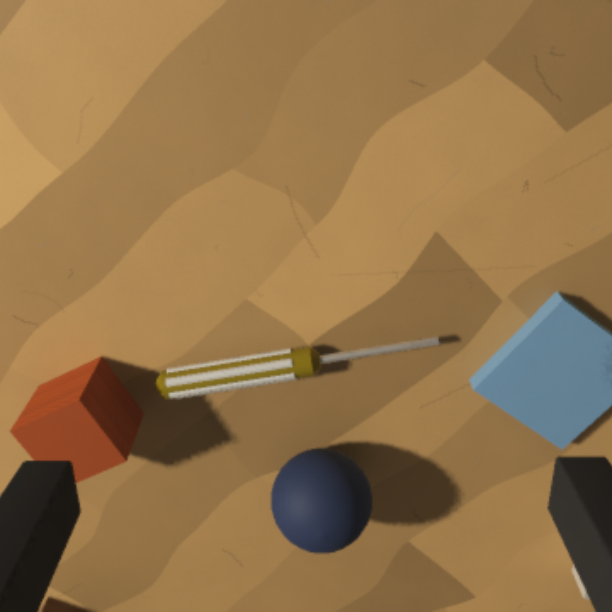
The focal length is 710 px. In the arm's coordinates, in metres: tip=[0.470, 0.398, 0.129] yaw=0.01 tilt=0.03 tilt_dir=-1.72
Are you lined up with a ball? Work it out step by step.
Ball: pixel (322, 500)
Spot straight below the gripper: (311, 240)
Gap right in the image ≈ 0.003 m
Gap up in the image ≈ -0.088 m
Image right, in the arm's axes = (cos(yaw), sin(yaw)) = (cos(0.01), sin(0.01)) = (1.000, 0.010)
Image up, in the arm's axes = (-sin(yaw), cos(yaw)) = (-0.010, 1.000)
Move = gap right × image right + gap up × image up = 0.003 × (1.000, 0.010) + (-0.088) × (-0.010, 1.000) = (0.004, -0.088) m
Goal = tip + move = (0.470, 0.398) + (0.004, -0.088) = (0.474, 0.310) m
Length of the move = √(0.004² + (-0.088)²) = 0.088 m
Lined up (within 0.02 m)? 0.088 ≥ 0.02, so no
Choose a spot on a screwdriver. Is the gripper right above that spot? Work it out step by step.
Screwdriver: pixel (262, 369)
Spot straight below the gripper: (311, 240)
Gap right in the image ≈ -0.018 m
Gap up in the image ≈ -0.046 m
Image right, in the arm's axes = (cos(yaw), sin(yaw)) = (cos(0.01), sin(0.01)) = (1.000, 0.010)
Image up, in the arm's axes = (-sin(yaw), cos(yaw)) = (-0.010, 1.000)
Move = gap right × image right + gap up × image up = -0.018 × (1.000, 0.010) + (-0.046) × (-0.010, 1.000) = (-0.018, -0.046) m
Goal = tip + move = (0.470, 0.398) + (-0.018, -0.046) = (0.452, 0.352) m
Length of the move = √((-0.018)² + (-0.046)²) = 0.049 m
Lined up (within 0.02 m)? 0.049 ≥ 0.02, so no
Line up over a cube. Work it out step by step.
Cube: pixel (80, 420)
Spot straight below the gripper: (311, 240)
Gap right in the image ≈ -0.083 m
Gap up in the image ≈ -0.055 m
Image right, in the arm's axes = (cos(yaw), sin(yaw)) = (cos(0.01), sin(0.01)) = (1.000, 0.010)
Image up, in the arm's axes = (-sin(yaw), cos(yaw)) = (-0.010, 1.000)
Move = gap right × image right + gap up × image up = -0.083 × (1.000, 0.010) + (-0.055) × (-0.010, 1.000) = (-0.082, -0.056) m
Goal = tip + move = (0.470, 0.398) + (-0.082, -0.056) = (0.388, 0.342) m
Length of the move = √((-0.082)² + (-0.056)²) = 0.099 m
Lined up to begin with (within 0.02 m)? 0.099 ≥ 0.02, so no
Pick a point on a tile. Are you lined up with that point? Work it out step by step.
Tile: pixel (560, 371)
Spot straight below the gripper: (311, 240)
Gap right in the image ≈ 0.093 m
Gap up in the image ≈ -0.050 m
Image right, in the arm's axes = (cos(yaw), sin(yaw)) = (cos(0.01), sin(0.01)) = (1.000, 0.010)
Image up, in the arm's axes = (-sin(yaw), cos(yaw)) = (-0.010, 1.000)
Move = gap right × image right + gap up × image up = 0.093 × (1.000, 0.010) + (-0.050) × (-0.010, 1.000) = (0.093, -0.049) m
Goal = tip + move = (0.470, 0.398) + (0.093, -0.049) = (0.563, 0.349) m
Length of the move = √(0.093² + (-0.049)²) = 0.105 m
Lined up (within 0.02 m)? 0.105 ≥ 0.02, so no
